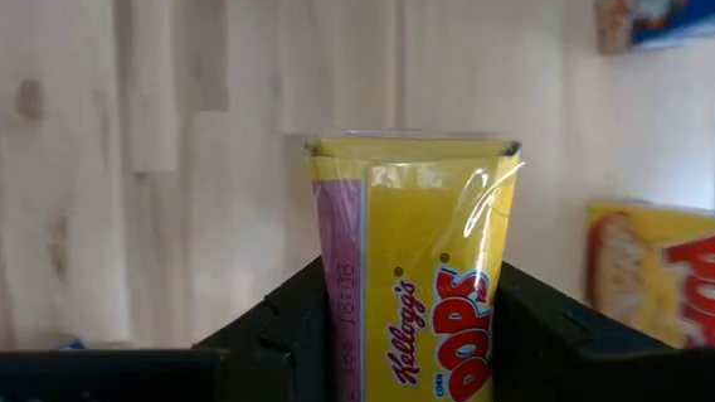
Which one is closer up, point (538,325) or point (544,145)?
Point (538,325)

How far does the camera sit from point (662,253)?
7.1 inches

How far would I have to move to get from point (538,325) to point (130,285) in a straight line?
14.4 inches

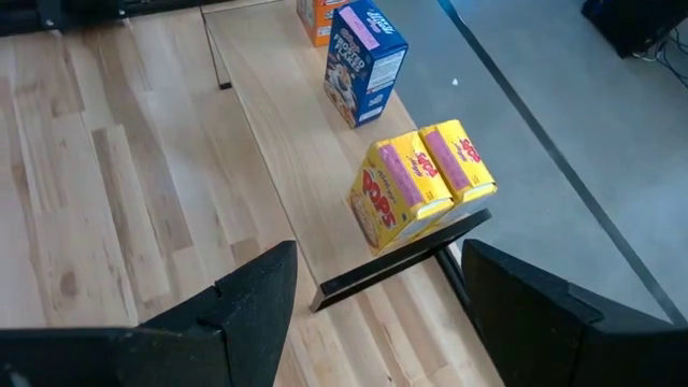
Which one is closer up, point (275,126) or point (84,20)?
Point (275,126)

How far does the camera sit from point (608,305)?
2.5 inches

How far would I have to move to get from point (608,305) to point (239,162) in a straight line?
21.2 inches

